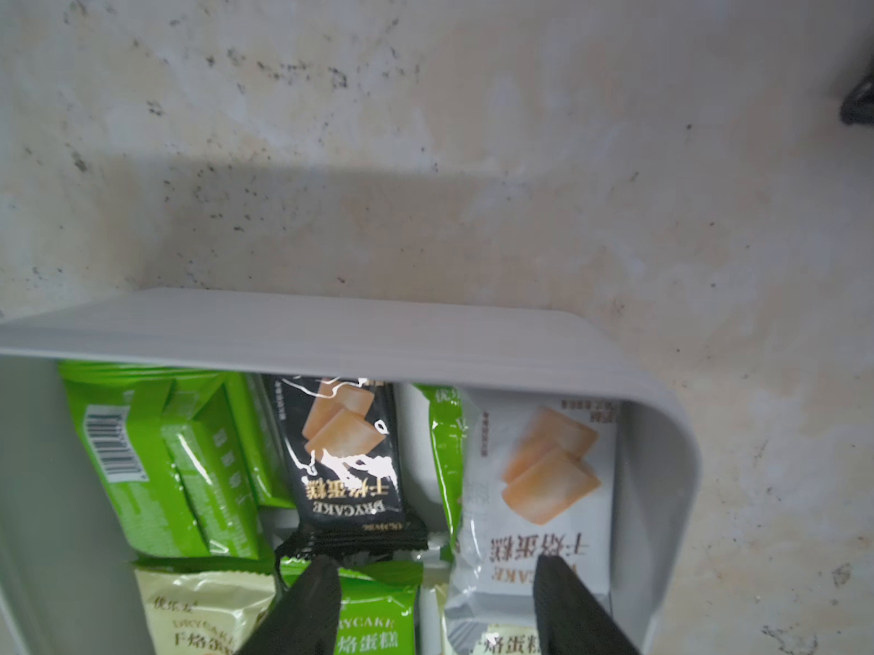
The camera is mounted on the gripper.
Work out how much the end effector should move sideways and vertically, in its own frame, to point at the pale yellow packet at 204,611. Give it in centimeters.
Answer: Left: 8.7 cm, down: 5.5 cm.
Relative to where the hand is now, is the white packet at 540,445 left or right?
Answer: Right.
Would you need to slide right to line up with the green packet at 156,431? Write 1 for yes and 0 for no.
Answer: 0
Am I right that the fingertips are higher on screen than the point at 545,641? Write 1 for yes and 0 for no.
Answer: 1.
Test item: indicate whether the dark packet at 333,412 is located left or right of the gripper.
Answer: Left.
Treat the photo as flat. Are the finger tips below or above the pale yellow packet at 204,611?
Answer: Above.
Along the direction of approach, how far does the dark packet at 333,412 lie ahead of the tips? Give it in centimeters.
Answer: 4.0 cm.
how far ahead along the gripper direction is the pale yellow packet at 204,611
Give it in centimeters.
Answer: 1.9 cm.
